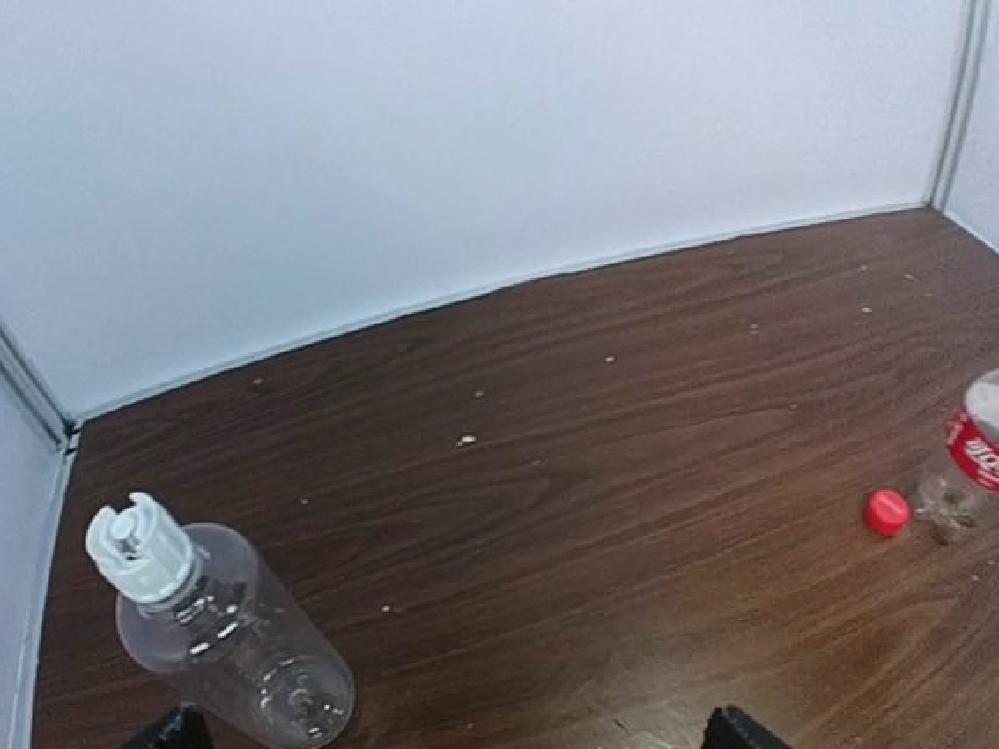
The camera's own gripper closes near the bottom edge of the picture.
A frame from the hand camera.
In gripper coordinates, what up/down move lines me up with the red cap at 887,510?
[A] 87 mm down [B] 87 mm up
[A] 87 mm down

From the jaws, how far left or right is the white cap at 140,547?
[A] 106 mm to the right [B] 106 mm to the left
[B] 106 mm to the left

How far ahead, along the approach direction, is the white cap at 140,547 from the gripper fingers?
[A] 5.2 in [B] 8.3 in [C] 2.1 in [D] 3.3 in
[D] 3.3 in

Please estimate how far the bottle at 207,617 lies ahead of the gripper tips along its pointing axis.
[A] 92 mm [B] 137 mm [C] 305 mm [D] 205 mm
[A] 92 mm

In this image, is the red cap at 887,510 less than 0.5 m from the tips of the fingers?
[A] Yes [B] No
[A] Yes

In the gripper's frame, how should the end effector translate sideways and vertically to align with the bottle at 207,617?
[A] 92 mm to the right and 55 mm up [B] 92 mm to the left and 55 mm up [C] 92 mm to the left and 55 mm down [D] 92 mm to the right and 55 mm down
[C] 92 mm to the left and 55 mm down

